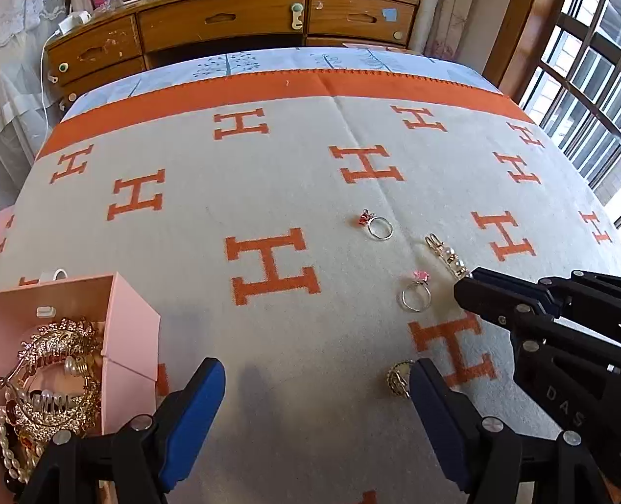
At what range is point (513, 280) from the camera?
13.5 cm

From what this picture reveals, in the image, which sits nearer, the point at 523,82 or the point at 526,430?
the point at 526,430

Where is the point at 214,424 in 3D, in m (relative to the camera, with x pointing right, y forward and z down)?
(-0.045, 0.118, 0.079)

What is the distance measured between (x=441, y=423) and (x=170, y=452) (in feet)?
0.263

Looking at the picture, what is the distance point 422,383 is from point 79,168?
0.311 meters

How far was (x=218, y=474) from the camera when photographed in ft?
0.344

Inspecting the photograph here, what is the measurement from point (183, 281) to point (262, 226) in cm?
5.7

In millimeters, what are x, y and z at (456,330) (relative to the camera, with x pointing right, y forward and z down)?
(82, 151, 42)

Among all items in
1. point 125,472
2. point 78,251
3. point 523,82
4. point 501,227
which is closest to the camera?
point 125,472

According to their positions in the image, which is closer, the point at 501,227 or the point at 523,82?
the point at 501,227

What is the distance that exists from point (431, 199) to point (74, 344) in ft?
0.801

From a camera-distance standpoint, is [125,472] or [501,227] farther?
[501,227]

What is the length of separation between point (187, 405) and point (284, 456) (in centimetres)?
6.2

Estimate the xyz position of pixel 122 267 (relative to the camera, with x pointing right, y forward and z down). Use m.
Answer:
(-0.116, 0.160, 0.007)

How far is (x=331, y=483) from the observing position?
106 millimetres

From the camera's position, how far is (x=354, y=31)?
746mm

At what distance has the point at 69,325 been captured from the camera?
12.3 centimetres

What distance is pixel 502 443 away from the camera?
0.184ft

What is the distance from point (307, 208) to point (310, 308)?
0.068m

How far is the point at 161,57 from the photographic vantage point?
722 millimetres

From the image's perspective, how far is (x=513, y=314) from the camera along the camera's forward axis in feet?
0.366

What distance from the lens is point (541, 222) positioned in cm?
20.9

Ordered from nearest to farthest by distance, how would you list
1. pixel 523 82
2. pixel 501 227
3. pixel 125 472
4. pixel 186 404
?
pixel 125 472 → pixel 186 404 → pixel 501 227 → pixel 523 82
